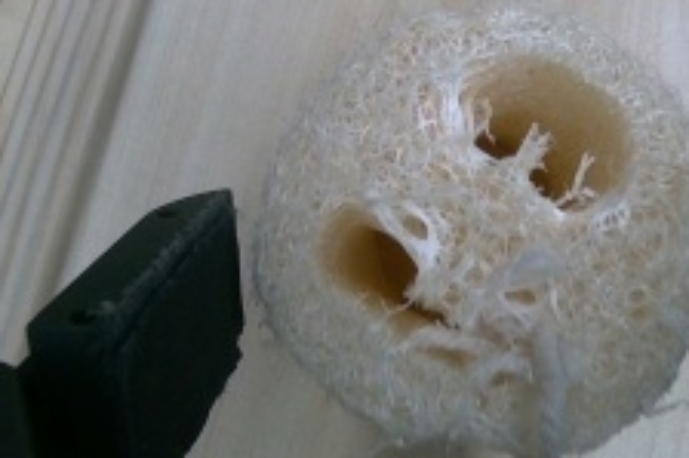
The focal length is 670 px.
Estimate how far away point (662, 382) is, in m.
0.080
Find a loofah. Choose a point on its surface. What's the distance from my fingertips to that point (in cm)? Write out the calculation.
Where the fingertips would meet: at (487, 232), depth: about 11.4 cm
Loofah: at (487, 281), depth: about 8.3 cm
Ahead = object depth - fingertip depth = 8.3 - 11.4 = -3.1 cm
Right of the fingertips: about -0.3 cm
Down from the fingertips: about 0.4 cm
Total distance = sqrt(ahead^2 + right^2 + down^2) = sqrt((-3.1)^2 + (-0.3)^2 + 0.4^2) = 3.1 cm
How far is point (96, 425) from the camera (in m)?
0.065
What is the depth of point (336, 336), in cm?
8.2
